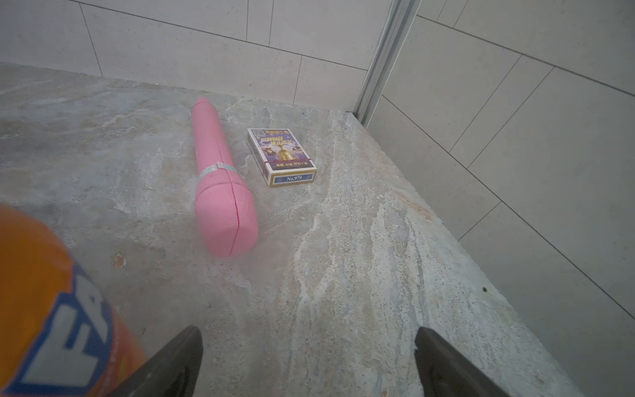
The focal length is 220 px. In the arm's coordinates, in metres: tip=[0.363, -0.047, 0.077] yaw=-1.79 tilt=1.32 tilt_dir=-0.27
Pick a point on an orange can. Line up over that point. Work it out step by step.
Orange can: at (71, 350)
Where the gripper would land: (288, 378)
Offset right in the image ≈ -0.071 m
Offset up in the image ≈ -0.018 m, after correcting for the viewing angle (in raw pixels, the point is above the landing spot)
Image right, in the arm's axes = (cos(yaw), sin(yaw)) = (cos(-1.79), sin(-1.79)) = (-0.217, -0.976)
Image up, in the arm's axes = (-sin(yaw), cos(yaw)) = (0.976, -0.217)
Move = offset right × image right + offset up × image up = -0.071 × (-0.217, -0.976) + (-0.018) × (0.976, -0.217) = (-0.002, 0.073) m
New position = tip + move = (0.363, -0.047) + (-0.002, 0.073) = (0.361, 0.026) m
Length of the move = √((-0.002)² + 0.073²) = 0.073 m
Already lined up (within 0.02 m)? 0.073 ≥ 0.02, so no
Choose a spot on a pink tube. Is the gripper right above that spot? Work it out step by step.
Pink tube: at (223, 207)
Where the gripper would land: (288, 378)
Offset right in the image ≈ -0.060 m
Offset up in the image ≈ 0.080 m
Image right, in the arm's axes = (cos(yaw), sin(yaw)) = (cos(-1.79), sin(-1.79)) = (-0.217, -0.976)
Image up, in the arm's axes = (-sin(yaw), cos(yaw)) = (0.976, -0.217)
Move = offset right × image right + offset up × image up = -0.060 × (-0.217, -0.976) + 0.080 × (0.976, -0.217) = (0.091, 0.041) m
New position = tip + move = (0.363, -0.047) + (0.091, 0.041) = (0.454, -0.006) m
Length of the move = √(0.091² + 0.041²) = 0.100 m
Lined up (within 0.02 m)? 0.100 ≥ 0.02, so no
